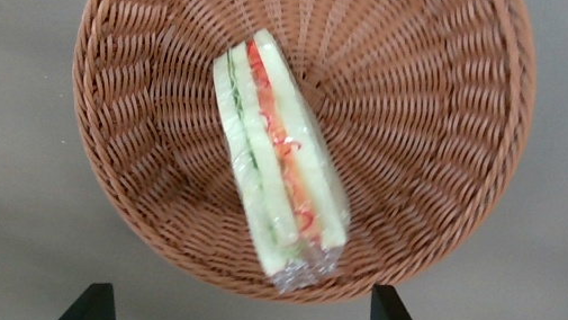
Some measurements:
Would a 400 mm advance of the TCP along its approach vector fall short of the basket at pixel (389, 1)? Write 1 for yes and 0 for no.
0
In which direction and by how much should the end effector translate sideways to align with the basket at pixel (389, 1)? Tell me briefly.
88 mm right, more or less.
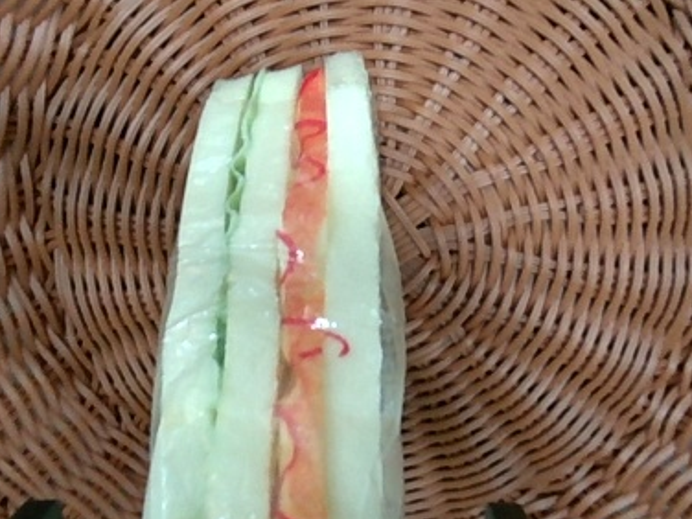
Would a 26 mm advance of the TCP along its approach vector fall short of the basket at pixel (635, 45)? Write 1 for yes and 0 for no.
1
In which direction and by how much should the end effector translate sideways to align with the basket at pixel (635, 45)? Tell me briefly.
101 mm right, more or less.
